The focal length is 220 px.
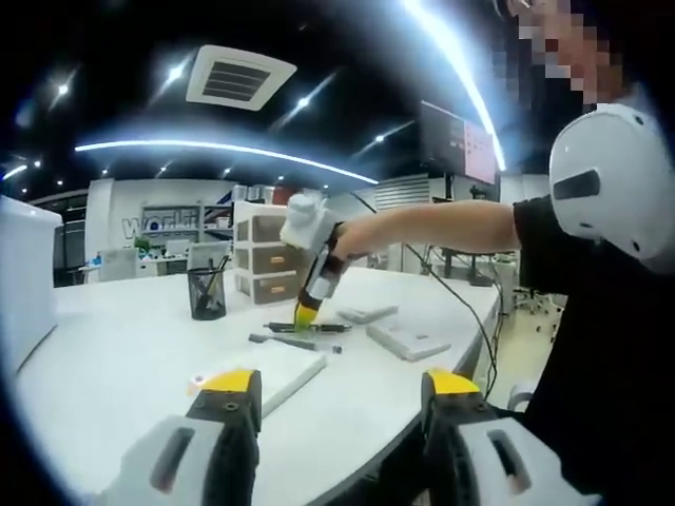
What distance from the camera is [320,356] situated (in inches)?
9.71

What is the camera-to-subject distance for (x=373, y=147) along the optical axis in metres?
3.783

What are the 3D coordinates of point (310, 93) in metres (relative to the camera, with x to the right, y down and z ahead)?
(-0.397, -2.182, 2.136)

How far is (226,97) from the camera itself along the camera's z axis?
1594mm

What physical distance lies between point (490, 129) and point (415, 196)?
302.3 cm

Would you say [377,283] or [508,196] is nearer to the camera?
[377,283]

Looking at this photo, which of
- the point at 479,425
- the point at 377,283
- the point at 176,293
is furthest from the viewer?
the point at 377,283

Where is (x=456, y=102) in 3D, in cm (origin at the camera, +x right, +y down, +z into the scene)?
(150.7, -218.5, 205.1)

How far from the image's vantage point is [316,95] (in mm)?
2200

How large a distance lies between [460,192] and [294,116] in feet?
12.905

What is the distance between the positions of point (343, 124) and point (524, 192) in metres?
3.906

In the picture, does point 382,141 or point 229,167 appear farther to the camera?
point 229,167

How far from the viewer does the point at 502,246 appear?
0.896 feet

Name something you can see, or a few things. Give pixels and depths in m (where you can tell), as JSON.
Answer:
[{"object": "white box", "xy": [23, 279]}, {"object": "pens", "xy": [306, 328]}, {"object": "pen holder", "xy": [207, 291], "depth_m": 0.379}]

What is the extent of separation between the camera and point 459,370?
249mm

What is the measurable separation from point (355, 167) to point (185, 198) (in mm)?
4133

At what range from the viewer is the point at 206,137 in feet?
8.966

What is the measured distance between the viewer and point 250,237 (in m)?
0.458
